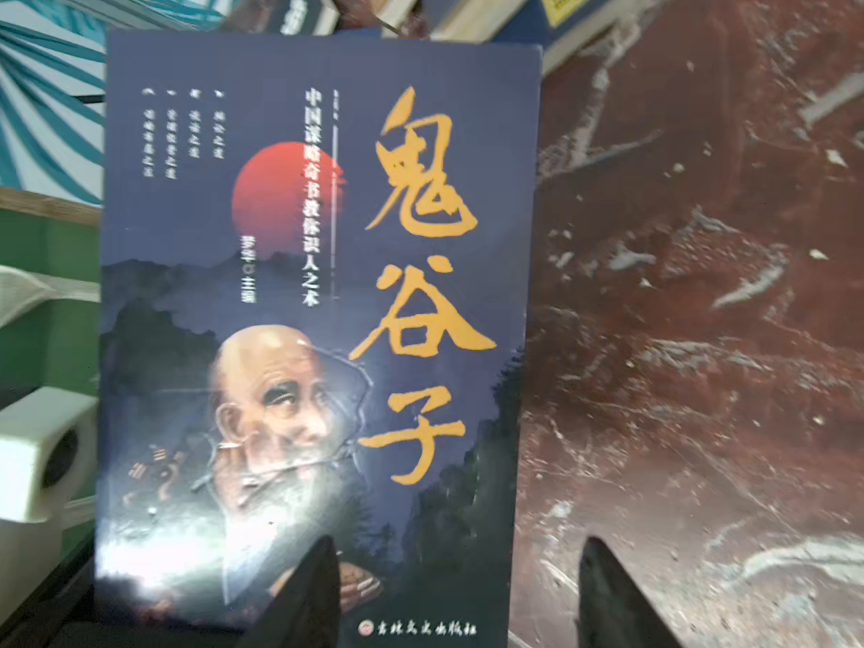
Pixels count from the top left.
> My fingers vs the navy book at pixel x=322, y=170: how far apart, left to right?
Left: 4.5 centimeters
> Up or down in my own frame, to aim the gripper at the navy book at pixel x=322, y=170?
Up
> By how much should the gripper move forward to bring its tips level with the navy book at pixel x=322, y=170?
About 9.6 centimeters
